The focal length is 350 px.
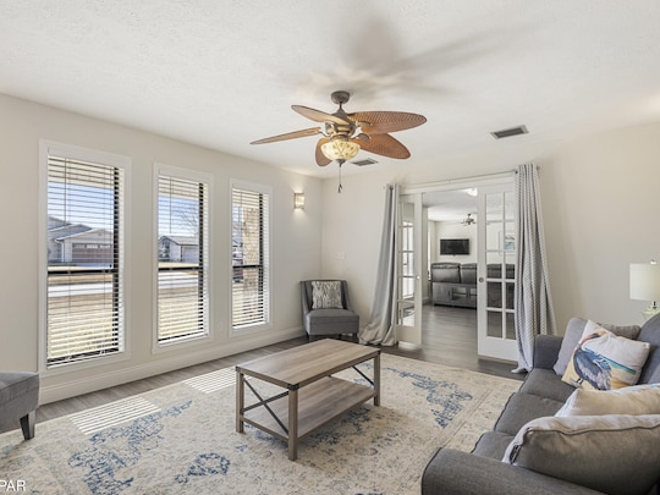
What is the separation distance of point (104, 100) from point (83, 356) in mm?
2331

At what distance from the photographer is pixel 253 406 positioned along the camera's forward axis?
2562mm

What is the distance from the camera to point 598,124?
3.57 meters

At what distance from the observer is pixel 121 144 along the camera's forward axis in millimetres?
3592

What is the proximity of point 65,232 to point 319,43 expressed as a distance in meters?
2.82

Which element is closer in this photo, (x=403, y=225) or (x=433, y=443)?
(x=433, y=443)

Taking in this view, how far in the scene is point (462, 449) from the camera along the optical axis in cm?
235

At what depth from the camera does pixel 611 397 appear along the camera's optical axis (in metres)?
1.24

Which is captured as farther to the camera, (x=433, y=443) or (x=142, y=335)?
(x=142, y=335)

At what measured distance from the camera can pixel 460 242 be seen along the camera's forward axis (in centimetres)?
1077

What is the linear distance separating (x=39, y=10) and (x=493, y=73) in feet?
9.24

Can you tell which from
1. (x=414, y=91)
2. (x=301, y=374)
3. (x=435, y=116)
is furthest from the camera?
(x=435, y=116)

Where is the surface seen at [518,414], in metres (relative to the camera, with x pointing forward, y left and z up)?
(1.82, -0.97, -0.86)

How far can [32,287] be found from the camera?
301 cm

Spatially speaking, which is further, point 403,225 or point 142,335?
point 403,225

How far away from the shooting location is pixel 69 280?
3.25m

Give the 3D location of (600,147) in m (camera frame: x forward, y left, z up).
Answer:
(3.79, -2.89, 1.07)

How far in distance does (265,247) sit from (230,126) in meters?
1.98

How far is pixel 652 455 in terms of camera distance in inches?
39.6

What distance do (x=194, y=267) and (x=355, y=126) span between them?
2.73 m

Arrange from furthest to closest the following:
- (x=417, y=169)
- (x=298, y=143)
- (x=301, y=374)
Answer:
1. (x=417, y=169)
2. (x=298, y=143)
3. (x=301, y=374)

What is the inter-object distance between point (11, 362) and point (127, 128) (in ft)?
7.71

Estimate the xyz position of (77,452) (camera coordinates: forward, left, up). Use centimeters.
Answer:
(228, 163, -133)
